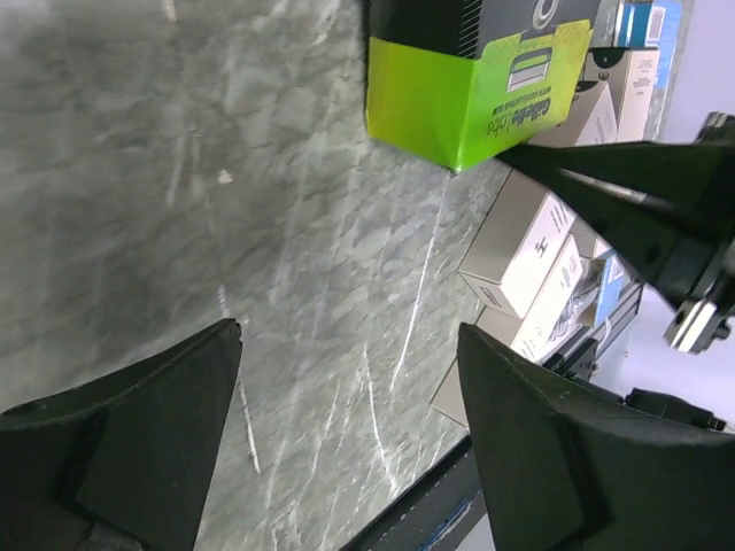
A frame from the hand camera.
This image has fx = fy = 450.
Need depth of point x=180, y=305 from the camera. In mm, please. Answer in JSON. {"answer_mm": 170}
Which of point x=606, y=186 and point x=510, y=338 is the camera farther from? Answer in JSON. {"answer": "point x=510, y=338"}
Can you tell how far point x=611, y=169 is from the camera? In mm, please. Answer in JSON. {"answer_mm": 183}
Is the camera closer to point x=208, y=330 than to point x=648, y=75? Answer in JSON. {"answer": true}
Not the pixel distance, the real one: how far is point x=606, y=186 from point x=510, y=338? In mm, please. Answer in JSON. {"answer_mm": 155}
Give the depth of point x=173, y=350 relative to the camera. In mm, please. Answer in JSON. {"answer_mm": 112}
